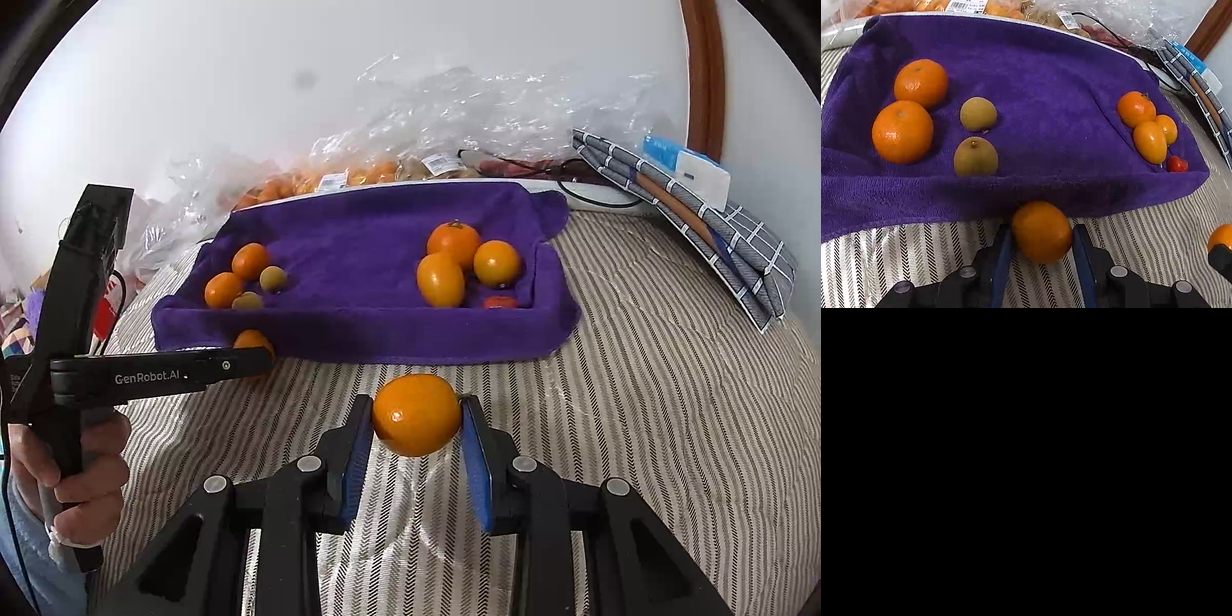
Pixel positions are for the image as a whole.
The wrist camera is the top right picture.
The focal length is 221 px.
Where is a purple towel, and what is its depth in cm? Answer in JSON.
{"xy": [1046, 75], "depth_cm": 22.0}
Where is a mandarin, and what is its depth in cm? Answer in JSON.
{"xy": [1041, 233], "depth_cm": 10.7}
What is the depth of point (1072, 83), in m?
0.230
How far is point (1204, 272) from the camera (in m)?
0.165
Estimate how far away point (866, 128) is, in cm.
11.5
